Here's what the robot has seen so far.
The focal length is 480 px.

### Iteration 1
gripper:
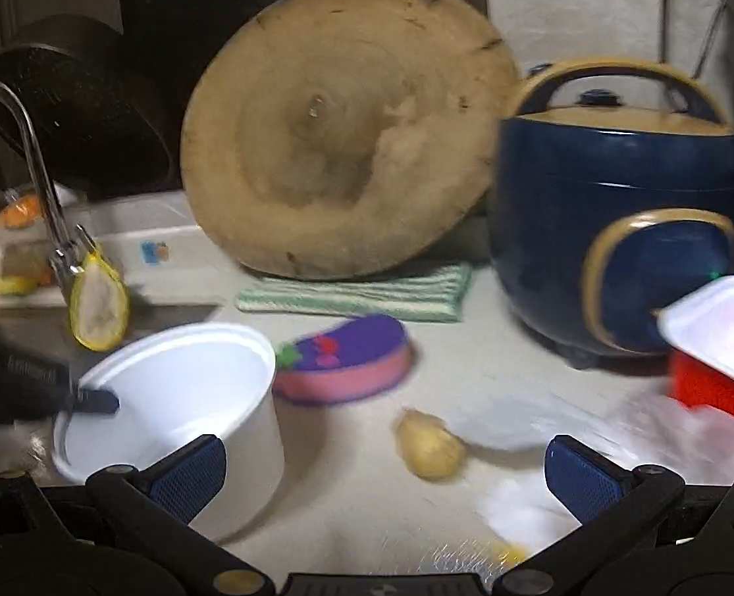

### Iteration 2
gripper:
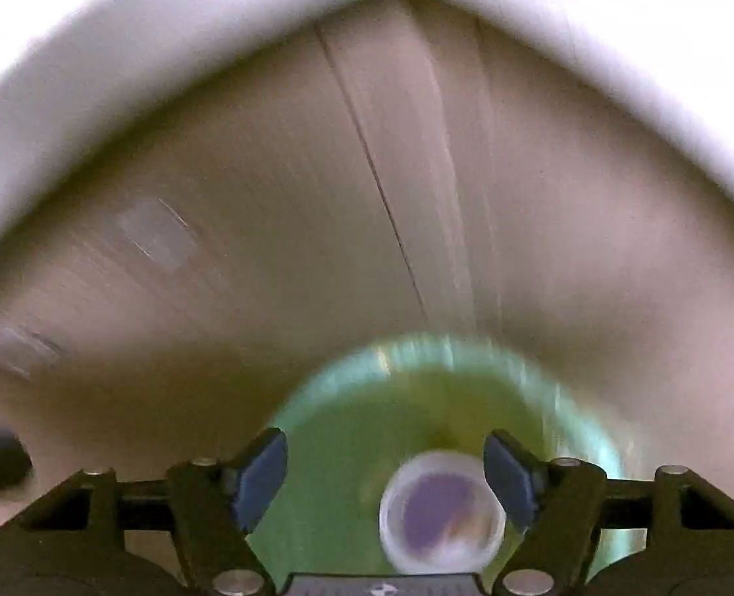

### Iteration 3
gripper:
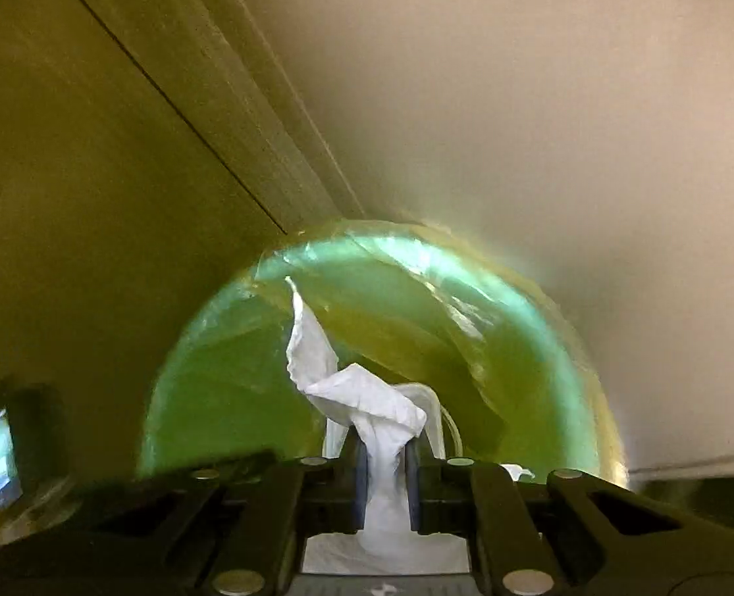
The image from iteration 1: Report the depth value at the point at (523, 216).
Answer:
32.8 centimetres
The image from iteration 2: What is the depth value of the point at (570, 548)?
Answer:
5.9 centimetres
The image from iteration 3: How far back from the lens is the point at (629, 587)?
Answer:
4.7 centimetres
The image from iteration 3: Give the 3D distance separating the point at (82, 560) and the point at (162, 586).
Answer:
1.4 centimetres
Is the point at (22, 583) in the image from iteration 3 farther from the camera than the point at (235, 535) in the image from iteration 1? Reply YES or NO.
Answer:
NO
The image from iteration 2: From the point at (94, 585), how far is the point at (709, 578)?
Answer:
8.1 centimetres
